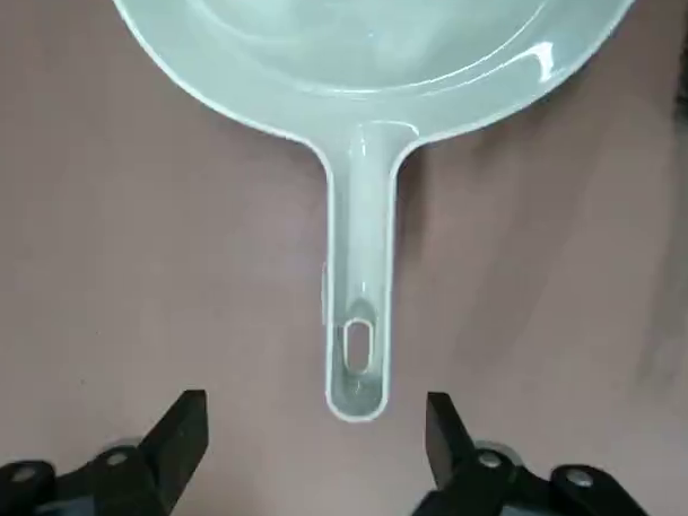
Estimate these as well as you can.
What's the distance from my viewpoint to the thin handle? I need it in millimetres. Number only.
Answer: 197
